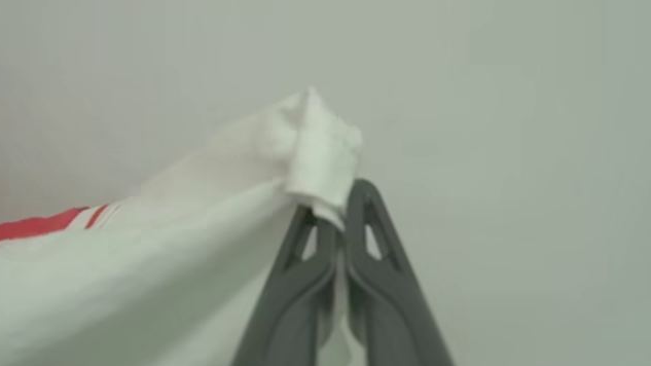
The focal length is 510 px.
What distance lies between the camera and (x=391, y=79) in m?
0.31

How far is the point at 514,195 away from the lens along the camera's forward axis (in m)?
0.34

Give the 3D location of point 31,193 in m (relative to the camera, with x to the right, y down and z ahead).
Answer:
(-0.204, 0.007, 0.350)

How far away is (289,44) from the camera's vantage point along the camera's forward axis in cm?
30.7

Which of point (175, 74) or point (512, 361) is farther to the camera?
point (512, 361)

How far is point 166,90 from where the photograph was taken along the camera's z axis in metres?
0.32

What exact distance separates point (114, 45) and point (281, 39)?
0.344 feet

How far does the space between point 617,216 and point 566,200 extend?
3.9 centimetres

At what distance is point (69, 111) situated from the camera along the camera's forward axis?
1.076ft

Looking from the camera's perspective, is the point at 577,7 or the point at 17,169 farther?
the point at 17,169

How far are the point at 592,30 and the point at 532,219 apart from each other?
5.04 inches

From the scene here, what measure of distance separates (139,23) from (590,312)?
36.9 cm

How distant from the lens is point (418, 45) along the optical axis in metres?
0.30

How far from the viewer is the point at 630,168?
1.078ft

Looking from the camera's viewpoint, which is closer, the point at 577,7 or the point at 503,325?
the point at 577,7

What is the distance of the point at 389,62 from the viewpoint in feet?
1.01

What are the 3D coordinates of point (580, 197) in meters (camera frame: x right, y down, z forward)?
(0.172, 0.010, 0.334)

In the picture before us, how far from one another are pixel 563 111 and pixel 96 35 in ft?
0.98

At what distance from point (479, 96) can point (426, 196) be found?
0.07 meters

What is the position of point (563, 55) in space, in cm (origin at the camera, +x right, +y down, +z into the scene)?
(14.8, -8.0, 30.5)

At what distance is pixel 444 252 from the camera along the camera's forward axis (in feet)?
1.16
